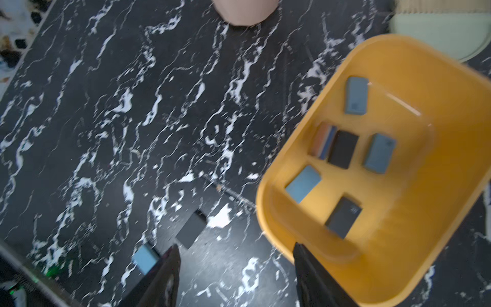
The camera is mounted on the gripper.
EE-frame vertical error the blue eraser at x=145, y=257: down by 15 cm
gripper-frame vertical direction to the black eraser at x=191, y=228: down
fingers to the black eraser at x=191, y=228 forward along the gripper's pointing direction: 11 cm
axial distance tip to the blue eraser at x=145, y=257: 10 cm
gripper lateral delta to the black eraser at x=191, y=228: left by 7 cm
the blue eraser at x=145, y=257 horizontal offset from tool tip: left by 13 cm
